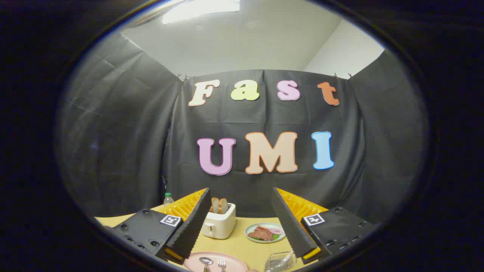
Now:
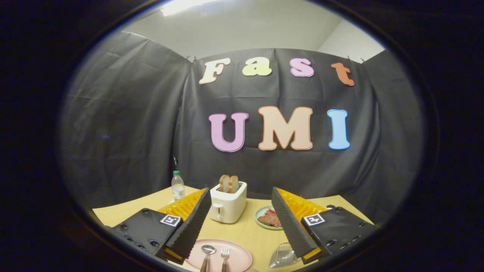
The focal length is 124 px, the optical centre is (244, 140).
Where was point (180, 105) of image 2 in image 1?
[169, 127]
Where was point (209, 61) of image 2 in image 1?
[199, 82]
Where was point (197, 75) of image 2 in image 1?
[187, 96]
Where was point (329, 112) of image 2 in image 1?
[313, 135]
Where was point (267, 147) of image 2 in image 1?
[254, 171]
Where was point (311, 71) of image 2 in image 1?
[297, 94]
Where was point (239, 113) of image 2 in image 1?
[227, 139]
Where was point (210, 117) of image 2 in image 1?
[198, 141]
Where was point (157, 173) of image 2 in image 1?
[147, 192]
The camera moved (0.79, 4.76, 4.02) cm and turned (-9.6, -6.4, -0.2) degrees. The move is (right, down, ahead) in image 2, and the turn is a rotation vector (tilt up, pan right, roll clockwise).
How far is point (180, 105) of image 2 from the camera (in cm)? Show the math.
Match in image 1: (169, 127)
Lens distortion: too large to triangulate
Estimated depth ≈ 100.1 cm
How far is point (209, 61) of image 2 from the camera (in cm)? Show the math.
Match in image 1: (199, 82)
Lens distortion: too large to triangulate
Estimated depth ≈ 99.7 cm
